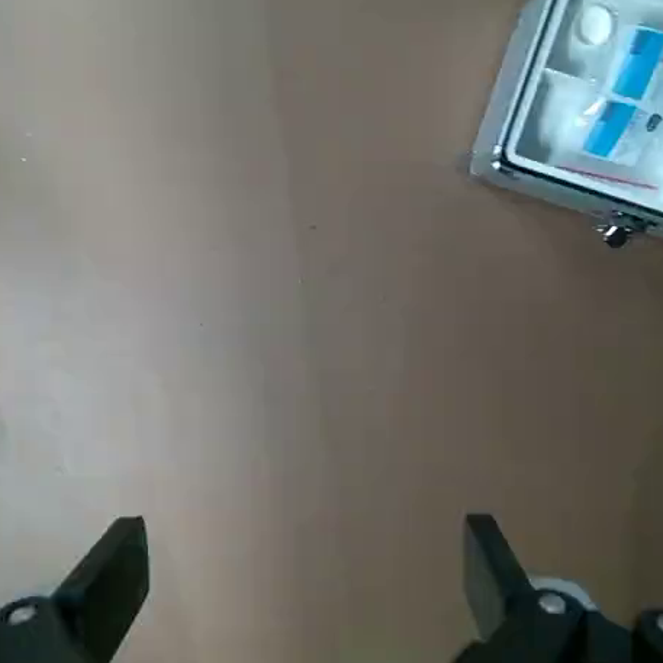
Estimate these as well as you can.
State the up/down offset of the grey metal hinged case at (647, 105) from the gripper's pointing line in the tool frame. In inches, please. A rough figure will do. Return JSON. Positive means up. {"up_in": 7}
Would you say the grey metal hinged case is left or right of the gripper? Return JSON. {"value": "right"}
What depth would a depth sensor at the camera report for the grey metal hinged case in inches? A rough figure will do. Return JSON. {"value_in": 16}
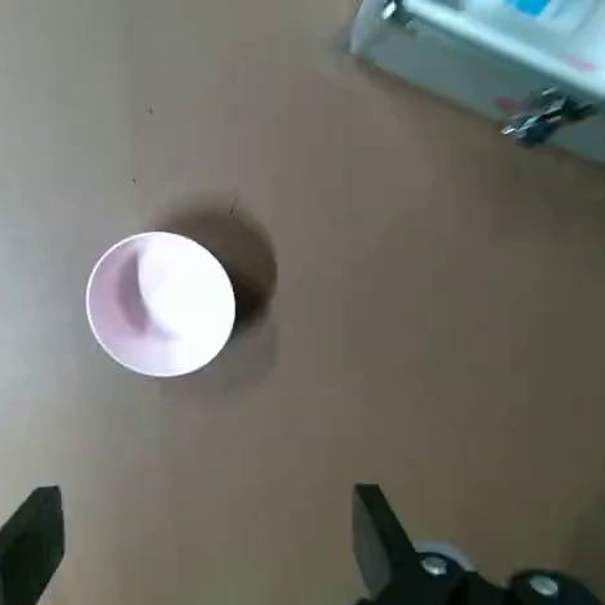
Would you say the pink bowl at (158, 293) is left or right of the gripper? Return JSON. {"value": "left"}
What depth would a depth sensor at the camera report for the pink bowl in inches? A rough figure will do. Return JSON. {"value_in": 18}
